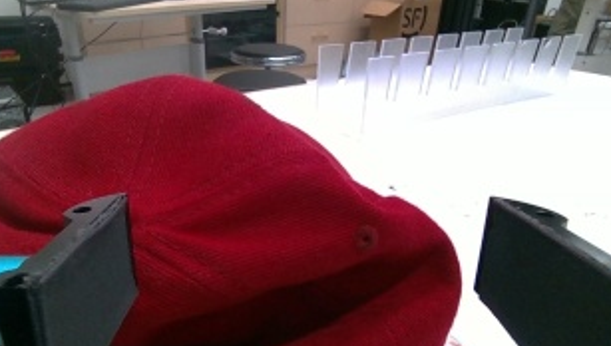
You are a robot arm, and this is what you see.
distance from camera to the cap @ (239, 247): 0.116 m.
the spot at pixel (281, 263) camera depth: 0.117 m.
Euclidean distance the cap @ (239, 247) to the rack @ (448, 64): 0.336 m.
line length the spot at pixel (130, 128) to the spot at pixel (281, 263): 0.072 m.
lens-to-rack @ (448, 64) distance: 0.397 m.
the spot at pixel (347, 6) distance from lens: 2.902 m.
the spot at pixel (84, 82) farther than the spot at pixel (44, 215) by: 1.576 m.
